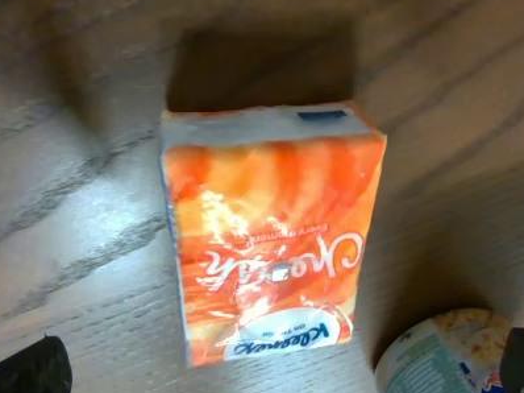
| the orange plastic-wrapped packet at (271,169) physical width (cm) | 4.7 |
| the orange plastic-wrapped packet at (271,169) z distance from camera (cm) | 9.3 |
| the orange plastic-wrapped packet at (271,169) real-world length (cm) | 6.8 |
